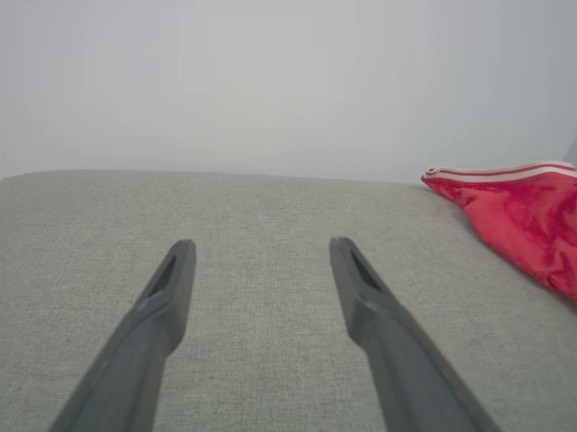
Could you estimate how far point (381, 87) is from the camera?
23.14 inches

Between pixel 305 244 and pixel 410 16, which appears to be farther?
pixel 410 16

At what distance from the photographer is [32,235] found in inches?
12.14

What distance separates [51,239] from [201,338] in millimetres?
190

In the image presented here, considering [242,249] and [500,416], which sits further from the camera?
[242,249]

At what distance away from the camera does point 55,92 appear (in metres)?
0.512

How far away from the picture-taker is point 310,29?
20.45 inches

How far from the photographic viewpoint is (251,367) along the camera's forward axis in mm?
220

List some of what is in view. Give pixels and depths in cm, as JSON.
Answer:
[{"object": "garment", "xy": [568, 241], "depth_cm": 30.7}]

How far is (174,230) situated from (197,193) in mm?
79

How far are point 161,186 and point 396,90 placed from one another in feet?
1.431

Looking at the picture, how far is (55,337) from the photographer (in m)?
0.221

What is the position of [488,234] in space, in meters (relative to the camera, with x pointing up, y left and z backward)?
(-0.018, -0.200, -0.352)

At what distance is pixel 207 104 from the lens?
56.0 cm

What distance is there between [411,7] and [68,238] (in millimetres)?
578

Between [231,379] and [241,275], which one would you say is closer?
[231,379]

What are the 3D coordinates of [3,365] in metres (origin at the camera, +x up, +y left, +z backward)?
(-0.096, 0.182, -0.201)

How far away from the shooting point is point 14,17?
17.50 inches
